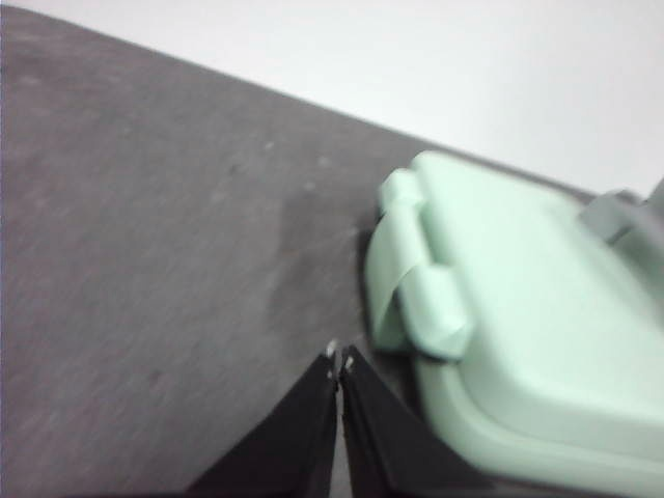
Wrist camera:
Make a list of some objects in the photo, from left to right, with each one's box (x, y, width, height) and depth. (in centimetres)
mint green plastic case: [365, 153, 299, 344], 24.4 cm
gray object: [580, 181, 84, 115], 32.4 cm

